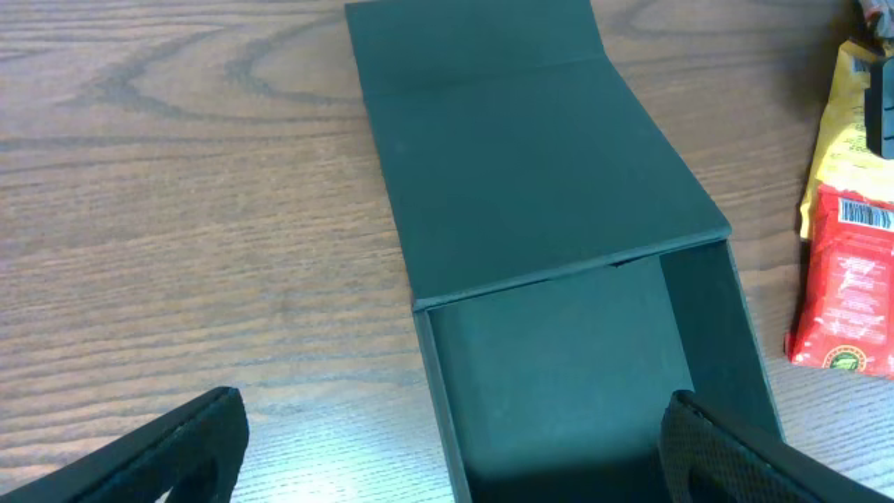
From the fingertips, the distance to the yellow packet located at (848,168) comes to 42 cm.
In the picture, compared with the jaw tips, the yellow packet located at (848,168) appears higher.
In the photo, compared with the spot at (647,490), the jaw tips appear higher.
